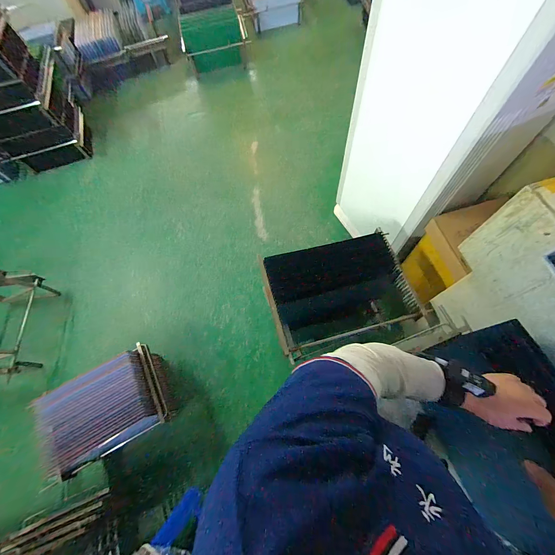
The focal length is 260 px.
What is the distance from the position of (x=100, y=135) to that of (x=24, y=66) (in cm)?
55.6

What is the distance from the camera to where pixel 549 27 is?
20.73 inches

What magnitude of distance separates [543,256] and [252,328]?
4.093ft

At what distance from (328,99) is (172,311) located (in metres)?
2.101

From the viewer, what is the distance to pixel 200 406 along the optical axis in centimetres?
136.3

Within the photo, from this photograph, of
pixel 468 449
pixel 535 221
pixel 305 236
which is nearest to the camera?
pixel 468 449

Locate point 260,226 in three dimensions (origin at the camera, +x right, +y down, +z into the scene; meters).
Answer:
(-0.113, -0.350, 1.766)

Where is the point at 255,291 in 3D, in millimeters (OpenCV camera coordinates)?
(-134, 85, 1587)

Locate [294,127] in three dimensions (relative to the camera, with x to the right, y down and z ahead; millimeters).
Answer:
(143, -1233, 2130)

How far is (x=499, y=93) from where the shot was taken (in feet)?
2.144

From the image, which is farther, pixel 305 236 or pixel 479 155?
pixel 305 236

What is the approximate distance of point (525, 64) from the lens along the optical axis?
0.585 m

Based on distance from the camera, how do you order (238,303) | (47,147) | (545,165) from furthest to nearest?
(47,147), (238,303), (545,165)

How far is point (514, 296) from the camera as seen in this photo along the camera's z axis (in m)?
0.628

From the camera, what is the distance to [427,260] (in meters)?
1.175

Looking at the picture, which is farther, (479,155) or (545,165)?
(545,165)

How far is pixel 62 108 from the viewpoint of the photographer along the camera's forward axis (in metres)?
1.959

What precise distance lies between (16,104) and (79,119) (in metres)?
0.391

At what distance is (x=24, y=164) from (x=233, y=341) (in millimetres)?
1956

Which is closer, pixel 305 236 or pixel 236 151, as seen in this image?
pixel 305 236

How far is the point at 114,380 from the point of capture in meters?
1.126

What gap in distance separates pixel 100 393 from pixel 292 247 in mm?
1241

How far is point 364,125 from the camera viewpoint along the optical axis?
3.779 feet
